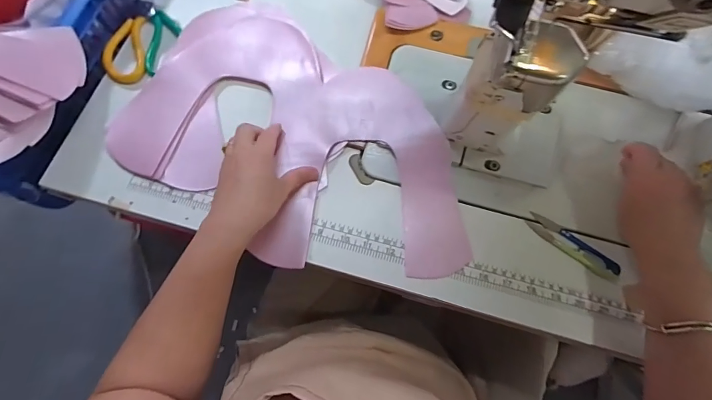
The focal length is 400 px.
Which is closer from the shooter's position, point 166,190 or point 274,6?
point 166,190

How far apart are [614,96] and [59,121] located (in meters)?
0.659

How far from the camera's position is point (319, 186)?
0.465 m

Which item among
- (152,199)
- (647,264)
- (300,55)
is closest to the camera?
(647,264)

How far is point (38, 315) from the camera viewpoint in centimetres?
115.7

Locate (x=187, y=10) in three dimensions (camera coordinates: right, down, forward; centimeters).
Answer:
(-23.1, -26.0, 54.1)

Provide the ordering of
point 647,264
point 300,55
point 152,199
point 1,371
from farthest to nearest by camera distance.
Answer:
point 1,371
point 300,55
point 152,199
point 647,264

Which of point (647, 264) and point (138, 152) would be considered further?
point (138, 152)

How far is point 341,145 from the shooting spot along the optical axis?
18.72 inches

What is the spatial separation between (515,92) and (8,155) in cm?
50.9

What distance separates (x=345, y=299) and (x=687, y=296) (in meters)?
0.384

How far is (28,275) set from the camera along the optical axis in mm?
1157

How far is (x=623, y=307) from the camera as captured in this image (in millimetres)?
422

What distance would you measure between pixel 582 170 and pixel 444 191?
0.515ft

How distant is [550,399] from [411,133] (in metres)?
0.949

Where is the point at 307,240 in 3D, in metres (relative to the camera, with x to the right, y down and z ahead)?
(-0.053, 0.043, 0.439)

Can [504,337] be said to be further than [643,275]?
Yes

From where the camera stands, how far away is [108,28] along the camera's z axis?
54.1 centimetres

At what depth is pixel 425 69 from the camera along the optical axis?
1.600 feet

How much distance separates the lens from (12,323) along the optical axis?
3.770 feet

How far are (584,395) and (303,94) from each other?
1.026 m

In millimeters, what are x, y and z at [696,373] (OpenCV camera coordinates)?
(281, 143, 341)

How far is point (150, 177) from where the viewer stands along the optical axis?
18.23 inches
